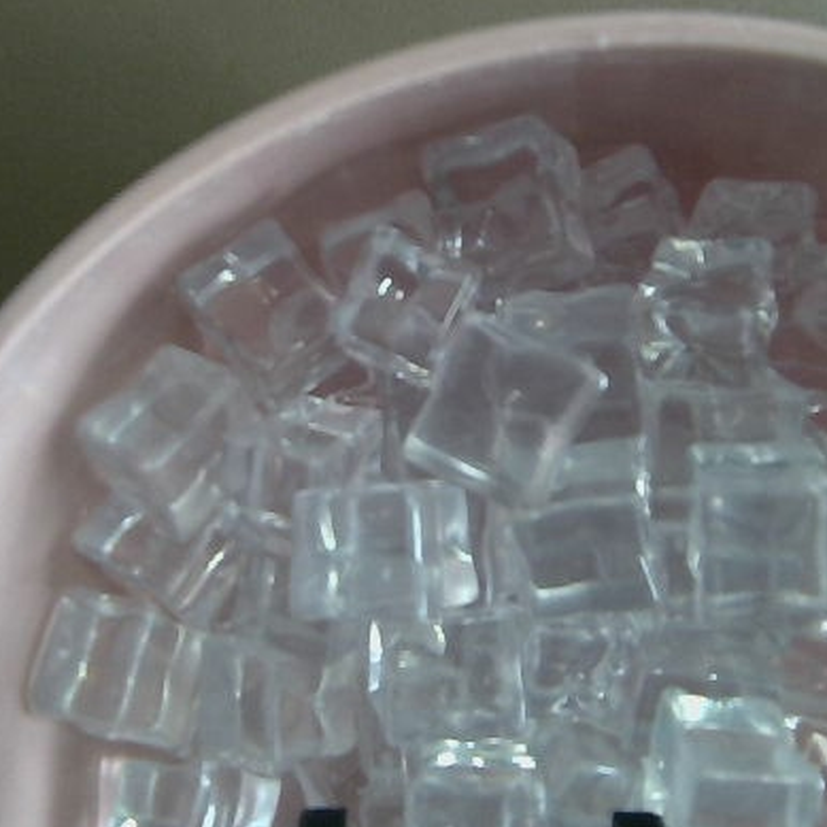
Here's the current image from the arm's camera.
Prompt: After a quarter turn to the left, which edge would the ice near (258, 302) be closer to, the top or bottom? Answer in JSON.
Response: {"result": "bottom"}

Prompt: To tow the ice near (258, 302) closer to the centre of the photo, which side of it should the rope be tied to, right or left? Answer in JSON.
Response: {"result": "right"}

